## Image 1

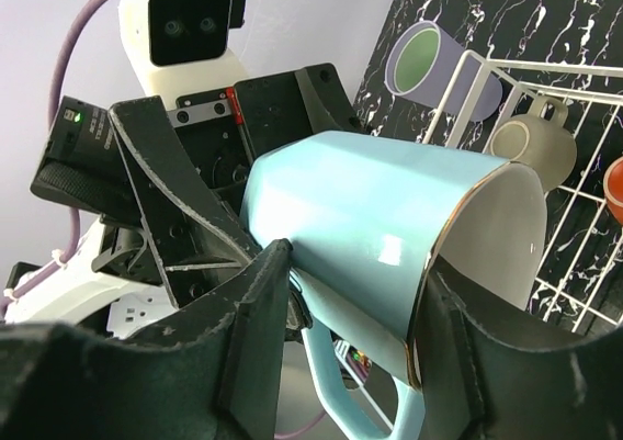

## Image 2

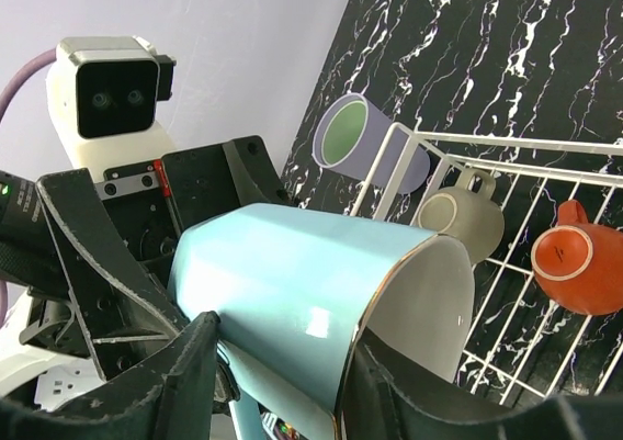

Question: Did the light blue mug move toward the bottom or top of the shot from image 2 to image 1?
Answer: top

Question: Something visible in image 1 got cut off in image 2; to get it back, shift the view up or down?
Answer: down

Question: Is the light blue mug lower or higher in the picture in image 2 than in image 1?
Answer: lower

